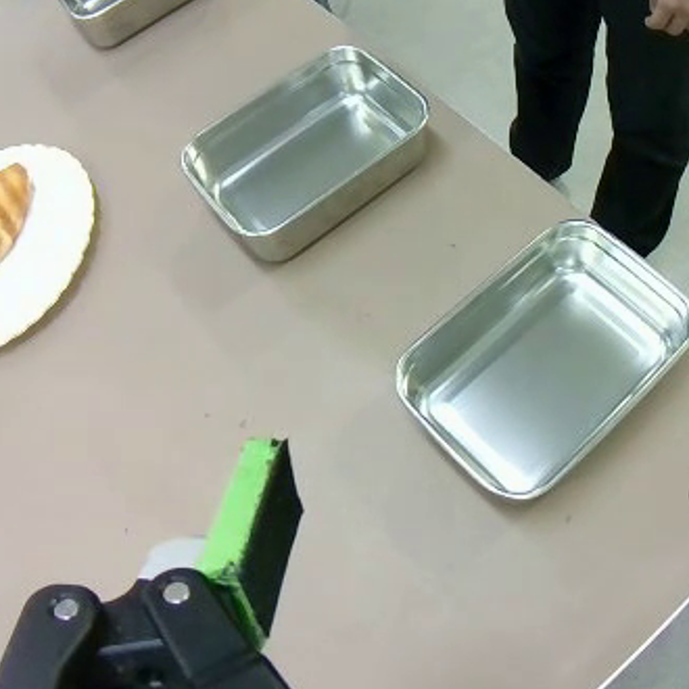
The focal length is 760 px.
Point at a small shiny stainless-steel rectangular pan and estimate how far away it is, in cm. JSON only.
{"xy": [284, 165], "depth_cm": 63.6}
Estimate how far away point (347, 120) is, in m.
0.659
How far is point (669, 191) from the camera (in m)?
1.345
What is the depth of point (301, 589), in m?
0.452
